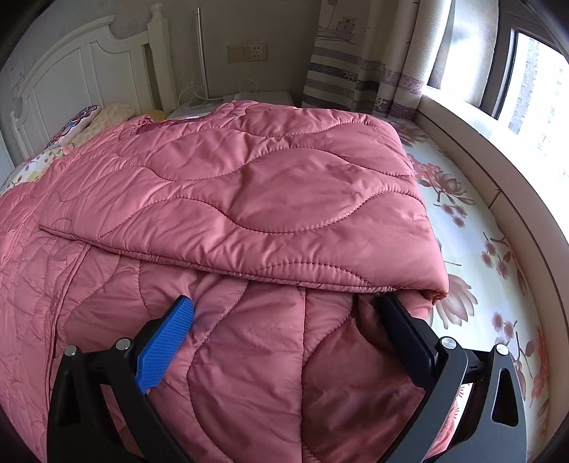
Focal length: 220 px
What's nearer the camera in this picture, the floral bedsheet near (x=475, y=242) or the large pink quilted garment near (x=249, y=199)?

large pink quilted garment

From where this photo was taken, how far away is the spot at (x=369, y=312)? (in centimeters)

9.5

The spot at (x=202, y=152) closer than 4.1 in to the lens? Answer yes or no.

No

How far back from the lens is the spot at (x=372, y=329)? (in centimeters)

9.0

